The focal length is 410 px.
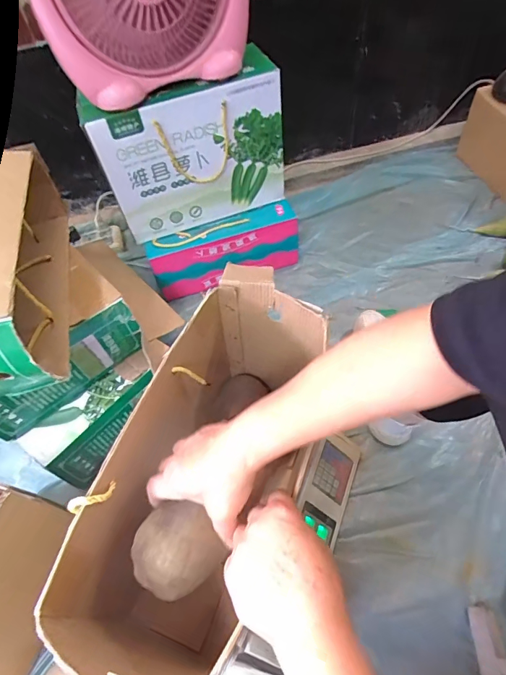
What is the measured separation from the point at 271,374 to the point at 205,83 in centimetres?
52.9

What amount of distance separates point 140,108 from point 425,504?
2.679 feet

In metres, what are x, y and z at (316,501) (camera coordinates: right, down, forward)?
(0.099, 0.253, 0.627)

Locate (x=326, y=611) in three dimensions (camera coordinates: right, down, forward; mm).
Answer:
(48, 181, 268)

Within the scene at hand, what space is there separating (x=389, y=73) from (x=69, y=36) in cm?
82.0

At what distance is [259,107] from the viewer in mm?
756

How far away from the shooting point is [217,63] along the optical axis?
709 millimetres

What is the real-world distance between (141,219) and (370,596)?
2.587 ft

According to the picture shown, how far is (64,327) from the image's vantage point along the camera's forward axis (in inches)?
23.45

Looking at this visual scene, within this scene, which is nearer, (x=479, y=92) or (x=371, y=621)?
(x=371, y=621)

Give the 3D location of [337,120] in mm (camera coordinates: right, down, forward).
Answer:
(255, -658, 1229)

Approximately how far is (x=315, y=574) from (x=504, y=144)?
49.54 inches

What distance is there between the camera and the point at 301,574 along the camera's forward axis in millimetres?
283

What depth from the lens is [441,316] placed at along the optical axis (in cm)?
26.7

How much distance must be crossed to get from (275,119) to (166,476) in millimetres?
698

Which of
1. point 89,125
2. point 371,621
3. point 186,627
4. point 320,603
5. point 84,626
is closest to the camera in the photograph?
point 320,603

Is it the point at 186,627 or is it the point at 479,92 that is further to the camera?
the point at 479,92

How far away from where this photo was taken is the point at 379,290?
3.061 ft

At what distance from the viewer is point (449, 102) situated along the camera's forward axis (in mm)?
1176

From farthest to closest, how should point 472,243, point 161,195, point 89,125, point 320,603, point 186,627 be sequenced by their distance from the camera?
point 472,243
point 161,195
point 89,125
point 186,627
point 320,603

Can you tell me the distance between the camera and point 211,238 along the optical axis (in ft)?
2.889

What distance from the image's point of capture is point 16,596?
0.524m

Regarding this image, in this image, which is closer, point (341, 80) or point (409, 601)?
point (409, 601)
